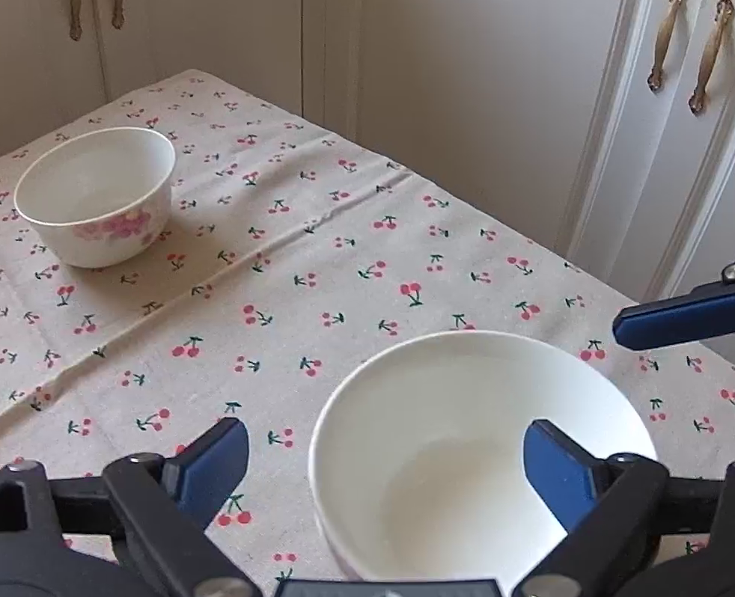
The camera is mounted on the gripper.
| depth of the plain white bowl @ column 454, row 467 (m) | 0.184 |
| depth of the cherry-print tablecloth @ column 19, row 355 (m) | 0.276 |
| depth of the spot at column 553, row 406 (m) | 0.179 |
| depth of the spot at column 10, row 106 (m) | 0.600 |
